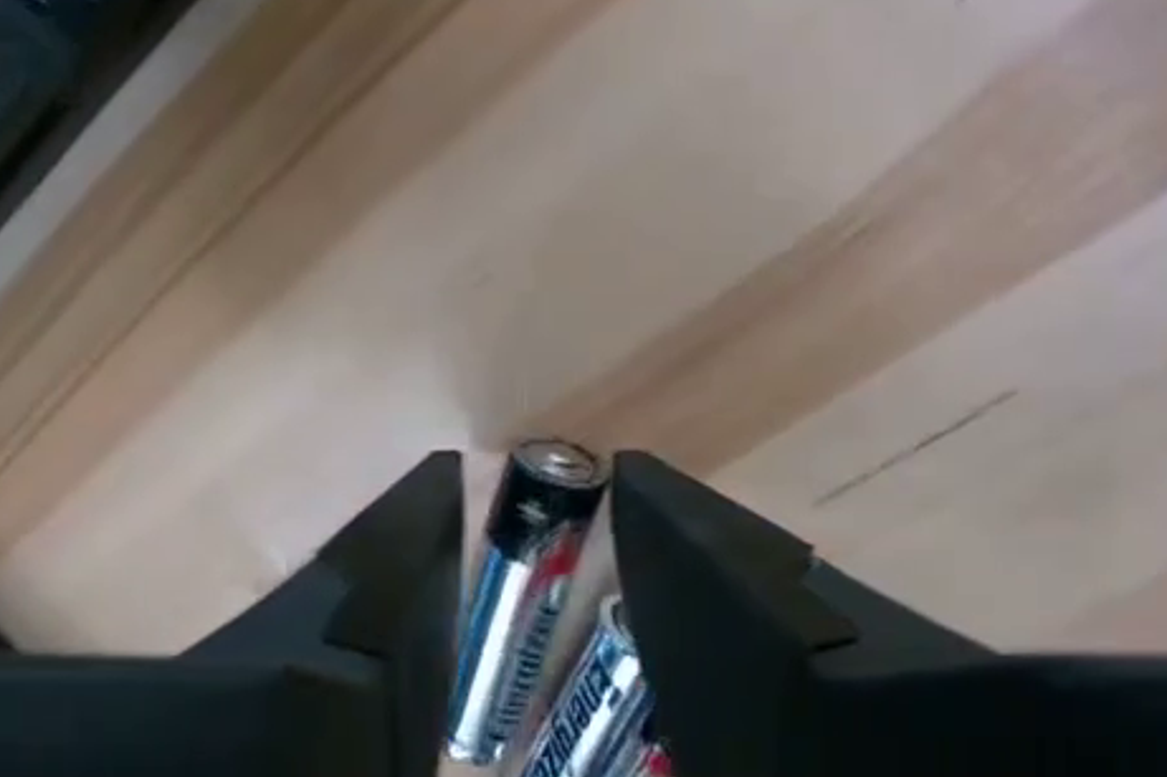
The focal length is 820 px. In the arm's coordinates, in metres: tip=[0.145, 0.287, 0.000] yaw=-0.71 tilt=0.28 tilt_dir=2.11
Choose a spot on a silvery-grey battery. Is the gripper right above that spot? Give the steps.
Silvery-grey battery: at (527, 568)
Where the gripper would land: (553, 482)
Error right in the picture ≈ -0.003 m
Error up in the picture ≈ -0.012 m
Picture right, in the arm's axes = (cos(yaw), sin(yaw)) = (cos(-0.71), sin(-0.71)) = (0.758, -0.652)
Picture up, in the arm's axes = (-sin(yaw), cos(yaw)) = (0.652, 0.758)
Move = error right × picture right + error up × picture up = -0.003 × (0.758, -0.652) + (-0.012) × (0.652, 0.758) = (-0.010, -0.007) m
Goal = tip + move = (0.145, 0.287) + (-0.010, -0.007) = (0.135, 0.280) m
Length of the move = √((-0.010)² + (-0.007)²) = 0.012 m
Lined up (within 0.02 m)? 0.012 < 0.02, so yes
